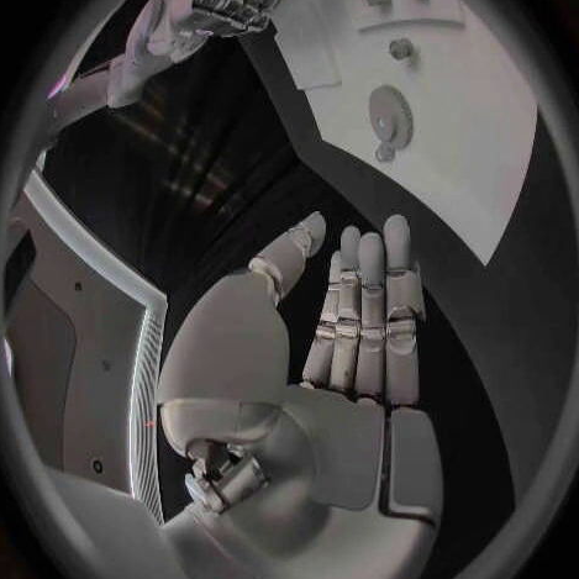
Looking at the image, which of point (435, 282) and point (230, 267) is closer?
point (435, 282)

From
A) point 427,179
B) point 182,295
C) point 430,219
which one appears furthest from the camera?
point 182,295

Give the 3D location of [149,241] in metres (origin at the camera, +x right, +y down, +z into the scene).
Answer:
(-1.047, -0.289, 1.001)

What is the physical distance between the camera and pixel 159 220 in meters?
0.939

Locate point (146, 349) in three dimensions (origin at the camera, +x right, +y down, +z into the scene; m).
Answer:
(-1.148, 0.383, 1.039)

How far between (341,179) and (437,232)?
26.1 cm

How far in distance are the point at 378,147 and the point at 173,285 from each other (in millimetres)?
1658

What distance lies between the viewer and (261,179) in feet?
3.291

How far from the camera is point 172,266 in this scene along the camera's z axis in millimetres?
1217

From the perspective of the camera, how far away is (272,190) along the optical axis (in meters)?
1.060

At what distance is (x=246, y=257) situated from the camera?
988mm

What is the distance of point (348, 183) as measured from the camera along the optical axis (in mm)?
336

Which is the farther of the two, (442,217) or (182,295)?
(182,295)

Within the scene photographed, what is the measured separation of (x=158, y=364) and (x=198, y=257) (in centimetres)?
78.0

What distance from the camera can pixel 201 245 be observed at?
1192 millimetres

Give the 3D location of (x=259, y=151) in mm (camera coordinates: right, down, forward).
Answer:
(-180, -658, 874)

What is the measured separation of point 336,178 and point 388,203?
0.190 metres

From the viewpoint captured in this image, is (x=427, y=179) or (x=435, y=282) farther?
(x=435, y=282)

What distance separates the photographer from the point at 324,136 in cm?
30.1

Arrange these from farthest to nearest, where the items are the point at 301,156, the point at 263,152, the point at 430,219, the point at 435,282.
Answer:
1. the point at 263,152
2. the point at 301,156
3. the point at 435,282
4. the point at 430,219

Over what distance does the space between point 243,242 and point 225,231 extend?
0.817 feet

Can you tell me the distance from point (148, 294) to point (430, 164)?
1711 millimetres

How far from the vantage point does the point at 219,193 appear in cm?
98.3
